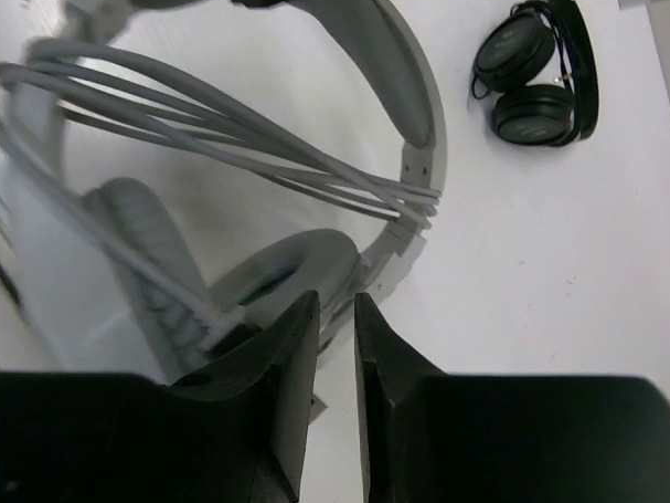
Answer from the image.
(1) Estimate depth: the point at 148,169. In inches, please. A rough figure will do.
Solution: About 11 in.
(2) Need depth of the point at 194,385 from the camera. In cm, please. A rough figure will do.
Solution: About 7 cm.
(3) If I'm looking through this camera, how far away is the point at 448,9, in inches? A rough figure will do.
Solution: About 16 in.
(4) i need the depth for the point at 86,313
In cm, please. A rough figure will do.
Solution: About 14 cm.
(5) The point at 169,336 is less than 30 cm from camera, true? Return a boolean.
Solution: True
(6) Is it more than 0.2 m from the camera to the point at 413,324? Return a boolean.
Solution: True
